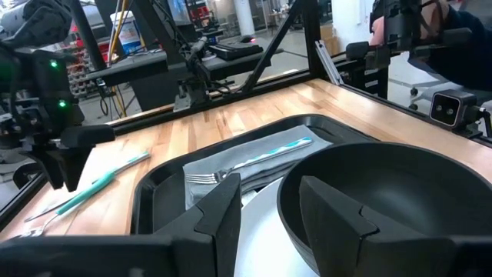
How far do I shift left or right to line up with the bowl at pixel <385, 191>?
12.6 centimeters to the right
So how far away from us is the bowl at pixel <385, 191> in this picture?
roughly 24.6 centimeters
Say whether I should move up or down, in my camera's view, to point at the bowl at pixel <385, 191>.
down
